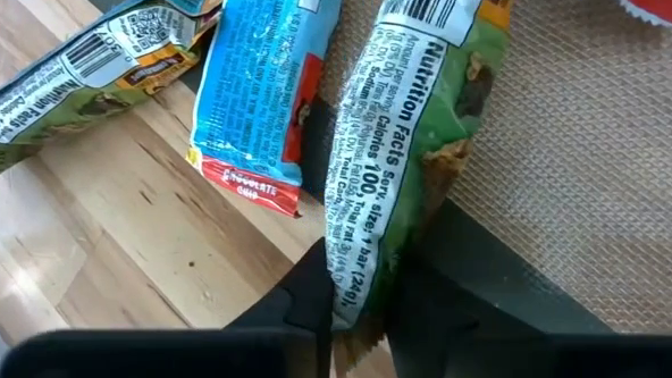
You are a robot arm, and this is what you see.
- proximity winner the green-wrapped granola bar at x=391, y=158 vs the light blue bar at x=262, y=95: the green-wrapped granola bar
- the point at x=77, y=53 → the point at x=455, y=308 length: 5 in
- estimated depth of the point at x=249, y=265: 5 in
- more remote of the point at x=61, y=68 and the point at x=461, y=307: the point at x=61, y=68
- which nearer the point at x=335, y=61 vs the point at x=417, y=140: the point at x=417, y=140
- depth of the point at x=77, y=53: 4 in
- Euclidean distance the light blue bar at x=262, y=95 to the point at x=335, y=61: 1 in
